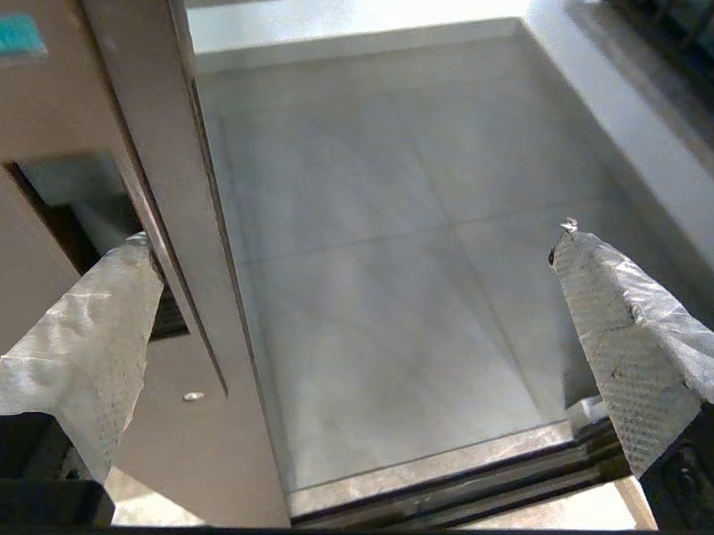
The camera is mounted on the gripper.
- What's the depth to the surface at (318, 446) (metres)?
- About 1.136 m.
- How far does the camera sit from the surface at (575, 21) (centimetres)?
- About 169.2 cm.
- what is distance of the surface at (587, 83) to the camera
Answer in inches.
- About 67.8 in.
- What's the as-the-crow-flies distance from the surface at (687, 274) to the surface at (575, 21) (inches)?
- About 34.5 in.
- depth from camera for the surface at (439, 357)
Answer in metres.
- About 1.277 m.
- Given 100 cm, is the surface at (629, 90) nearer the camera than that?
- No.
